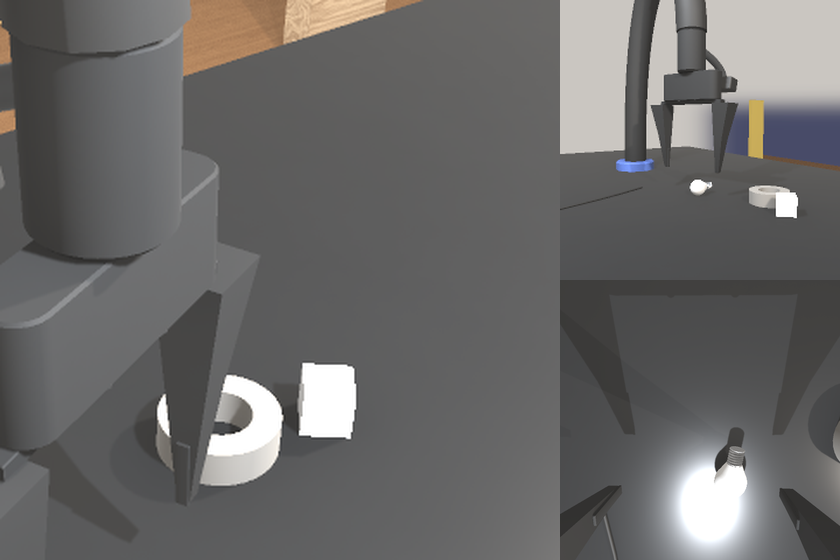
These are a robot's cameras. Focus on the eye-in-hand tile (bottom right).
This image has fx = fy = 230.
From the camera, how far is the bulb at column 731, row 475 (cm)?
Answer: Around 16.2 cm.
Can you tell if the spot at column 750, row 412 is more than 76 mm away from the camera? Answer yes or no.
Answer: yes
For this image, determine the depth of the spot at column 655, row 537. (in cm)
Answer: Looks like 20.2 cm.
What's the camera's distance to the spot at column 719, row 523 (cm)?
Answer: About 19.5 cm.
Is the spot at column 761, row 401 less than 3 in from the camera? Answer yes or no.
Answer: no
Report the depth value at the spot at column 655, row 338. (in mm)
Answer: The depth is 165 mm.
